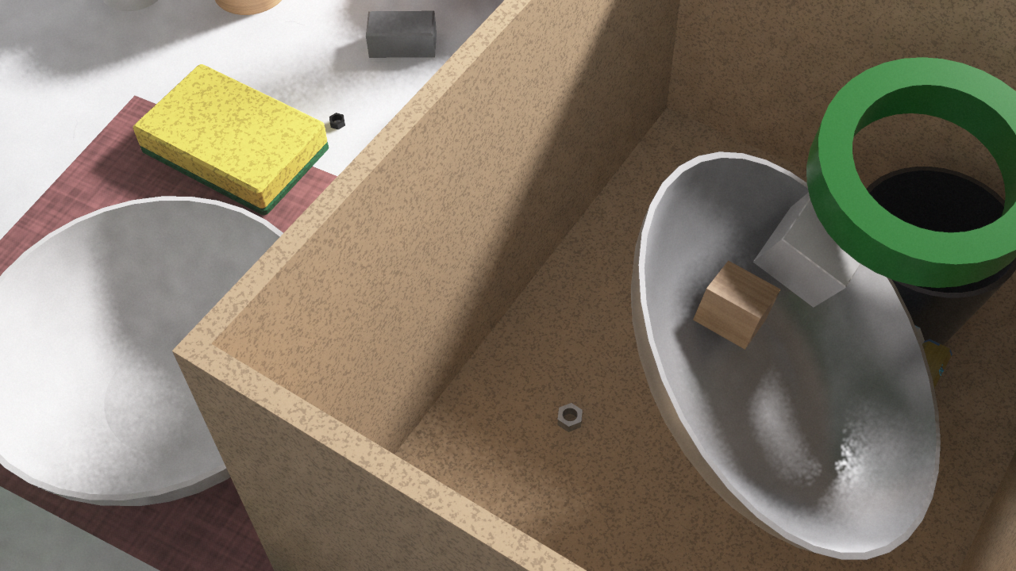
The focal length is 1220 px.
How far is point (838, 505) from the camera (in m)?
0.552
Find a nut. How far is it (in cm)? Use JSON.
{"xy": [335, 118], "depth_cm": 80.7}
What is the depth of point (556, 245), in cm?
73.9
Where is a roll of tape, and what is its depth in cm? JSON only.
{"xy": [871, 222], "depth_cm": 52.9}
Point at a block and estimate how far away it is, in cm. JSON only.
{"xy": [736, 304], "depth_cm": 54.2}
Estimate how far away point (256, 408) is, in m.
0.438
